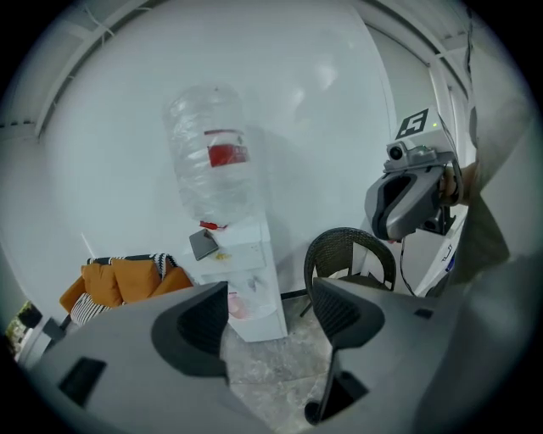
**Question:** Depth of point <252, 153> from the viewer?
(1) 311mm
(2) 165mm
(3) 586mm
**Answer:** 3

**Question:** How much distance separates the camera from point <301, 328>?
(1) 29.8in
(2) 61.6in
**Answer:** 1

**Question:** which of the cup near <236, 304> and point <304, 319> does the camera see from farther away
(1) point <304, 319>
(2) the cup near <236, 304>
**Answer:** 1

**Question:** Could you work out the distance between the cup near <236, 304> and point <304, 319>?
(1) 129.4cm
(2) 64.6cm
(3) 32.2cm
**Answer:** 2

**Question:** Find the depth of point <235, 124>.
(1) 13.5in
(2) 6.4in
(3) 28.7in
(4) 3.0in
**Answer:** 1

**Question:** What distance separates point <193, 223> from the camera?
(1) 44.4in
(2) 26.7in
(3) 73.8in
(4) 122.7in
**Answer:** 2

